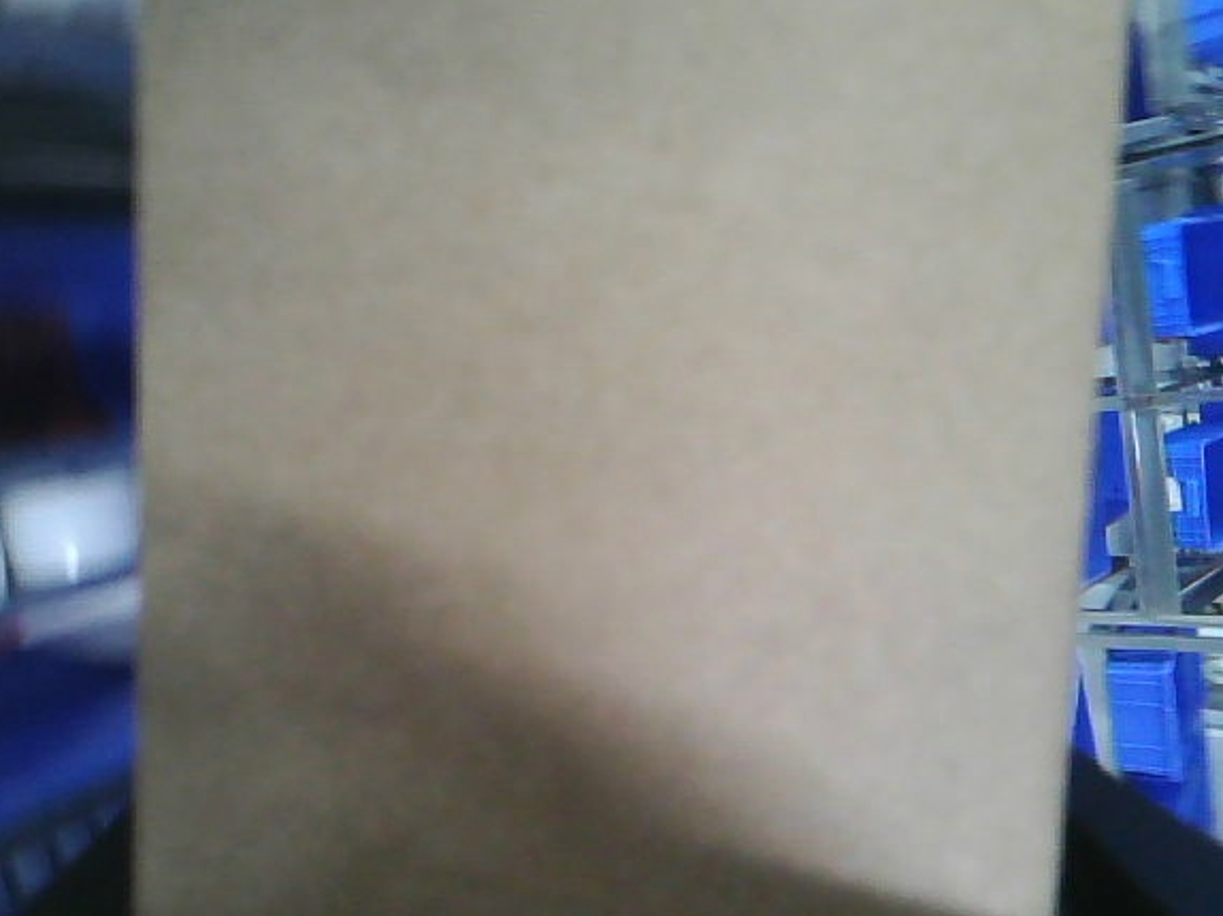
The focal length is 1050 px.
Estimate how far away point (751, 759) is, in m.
0.073
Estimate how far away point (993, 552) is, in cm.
7.1
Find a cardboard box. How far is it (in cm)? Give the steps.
Location: (625, 442)
Edge pixels: (145, 485), (1083, 485)
Size in pixels = 1083 - 145 = 938 px
Actual size ≈ 6.5 cm
Distance from the camera = focal length × actual size / size in pixels = 1050 × 6.5 / 938 = 7.3 cm
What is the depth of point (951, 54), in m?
0.069
